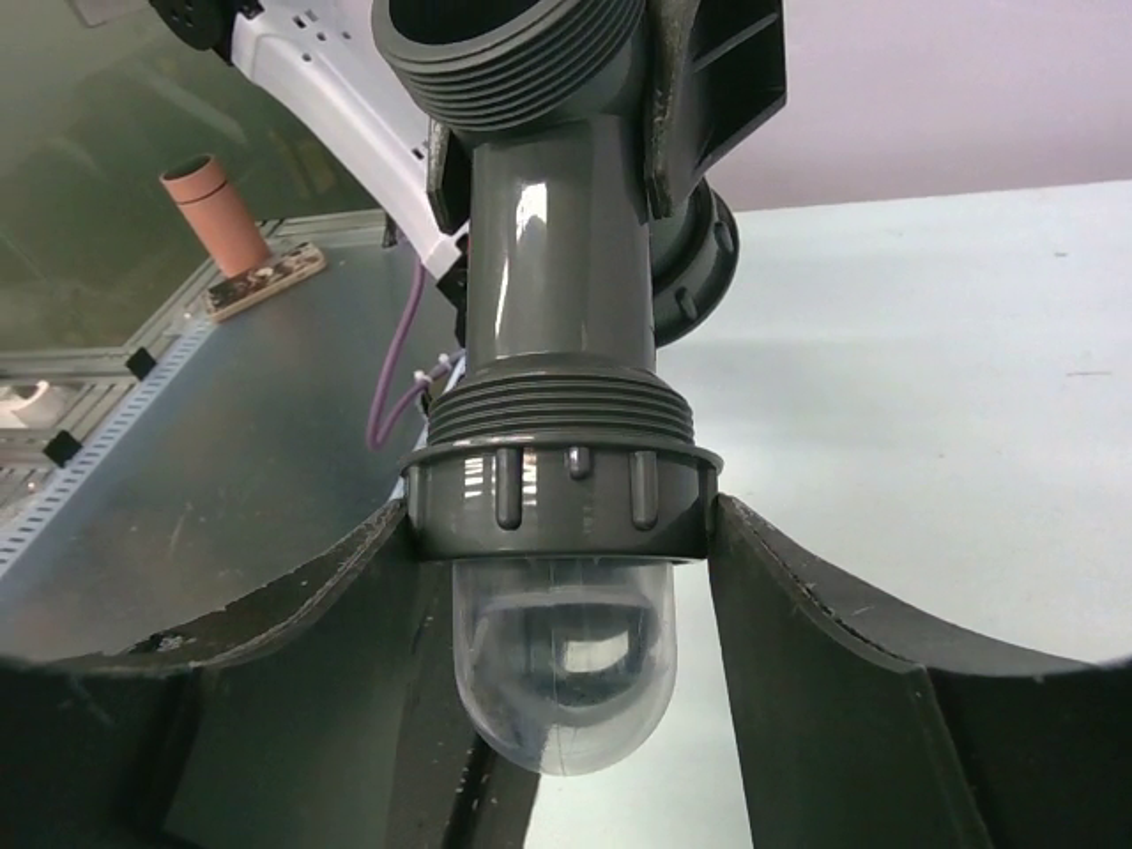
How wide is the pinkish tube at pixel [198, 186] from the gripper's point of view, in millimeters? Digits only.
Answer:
65
